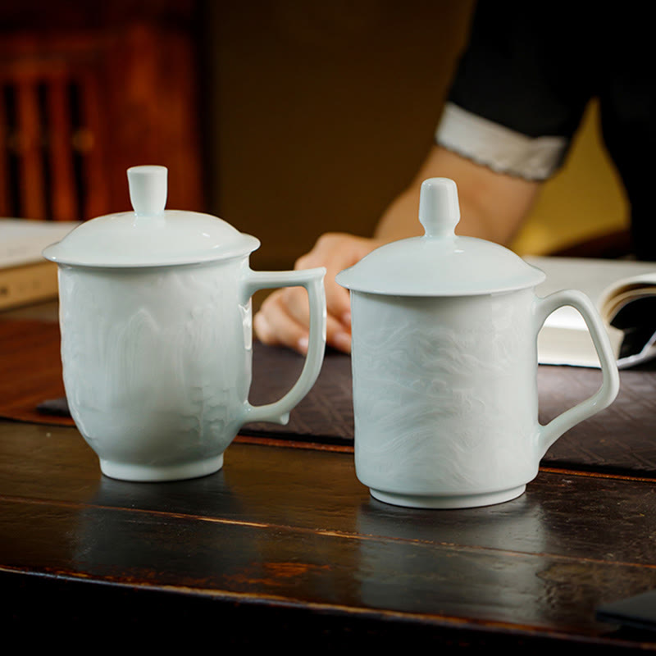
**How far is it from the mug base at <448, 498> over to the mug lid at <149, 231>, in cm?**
18.1

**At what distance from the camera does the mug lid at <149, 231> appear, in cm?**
67.1

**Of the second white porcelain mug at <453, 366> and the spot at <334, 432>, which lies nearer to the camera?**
second white porcelain mug at <453, 366>

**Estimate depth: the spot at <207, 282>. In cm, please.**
67.0

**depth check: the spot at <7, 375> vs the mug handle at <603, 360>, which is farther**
spot at <7, 375>

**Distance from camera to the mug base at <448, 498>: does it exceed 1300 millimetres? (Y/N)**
N.

